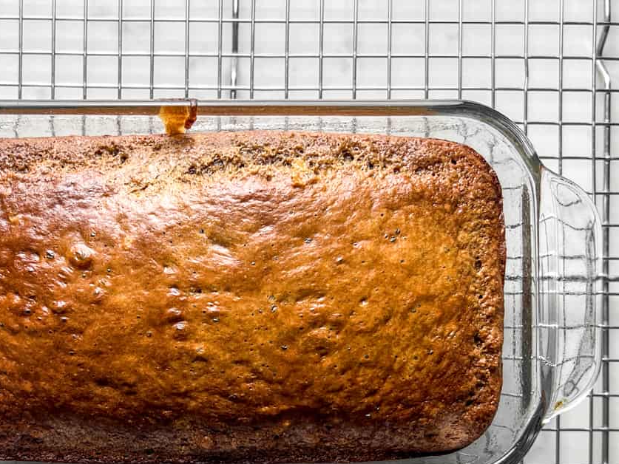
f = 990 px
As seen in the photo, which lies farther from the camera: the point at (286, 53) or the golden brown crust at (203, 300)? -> It's the point at (286, 53).
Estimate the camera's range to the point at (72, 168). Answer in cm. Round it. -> 34 centimeters from the camera.
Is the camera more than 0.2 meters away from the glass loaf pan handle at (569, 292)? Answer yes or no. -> yes
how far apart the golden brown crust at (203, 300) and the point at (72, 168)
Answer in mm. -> 66 millimeters or so.
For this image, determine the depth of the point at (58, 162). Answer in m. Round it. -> Maybe 0.35 meters.
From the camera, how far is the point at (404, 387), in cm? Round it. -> Somewhere near 34 centimeters.
